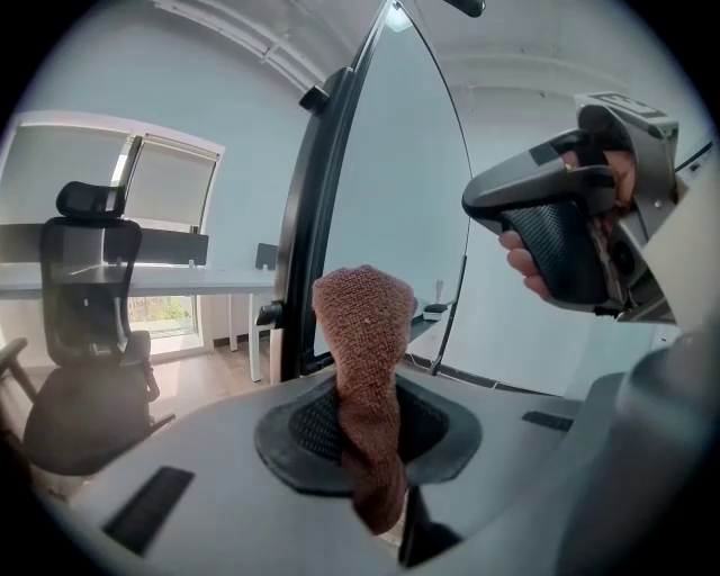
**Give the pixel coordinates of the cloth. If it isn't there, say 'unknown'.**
(x=362, y=339)

